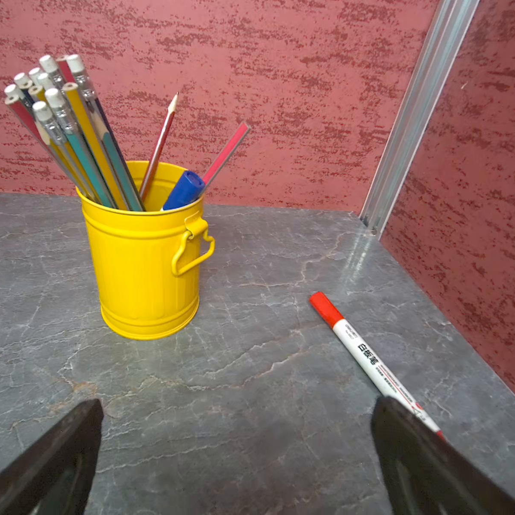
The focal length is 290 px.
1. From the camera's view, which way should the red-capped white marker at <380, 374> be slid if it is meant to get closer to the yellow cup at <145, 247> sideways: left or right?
Left
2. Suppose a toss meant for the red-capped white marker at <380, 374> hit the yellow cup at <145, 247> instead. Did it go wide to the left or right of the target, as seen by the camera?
Left
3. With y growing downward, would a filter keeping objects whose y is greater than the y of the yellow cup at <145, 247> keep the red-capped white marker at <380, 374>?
Yes
